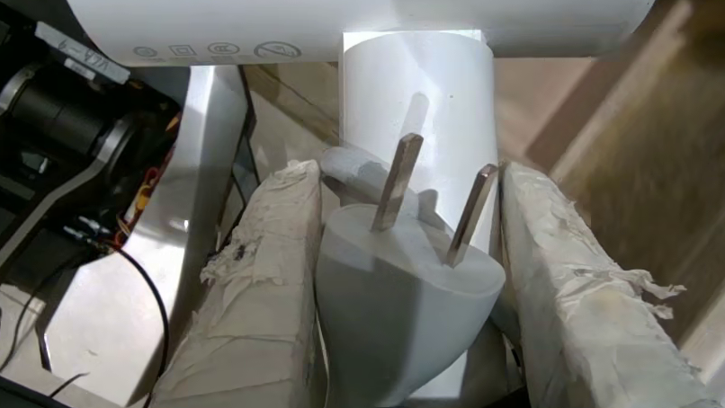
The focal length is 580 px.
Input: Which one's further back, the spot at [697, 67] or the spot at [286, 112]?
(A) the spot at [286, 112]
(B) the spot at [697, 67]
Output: A
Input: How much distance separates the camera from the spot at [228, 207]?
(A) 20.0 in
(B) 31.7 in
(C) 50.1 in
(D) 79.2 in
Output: B
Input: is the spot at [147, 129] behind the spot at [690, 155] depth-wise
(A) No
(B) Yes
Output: B
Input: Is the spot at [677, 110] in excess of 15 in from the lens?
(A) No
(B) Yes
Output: B
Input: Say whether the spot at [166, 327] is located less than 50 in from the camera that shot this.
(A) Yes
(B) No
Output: A
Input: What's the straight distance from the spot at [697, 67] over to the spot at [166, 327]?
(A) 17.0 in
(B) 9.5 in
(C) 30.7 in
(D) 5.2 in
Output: C
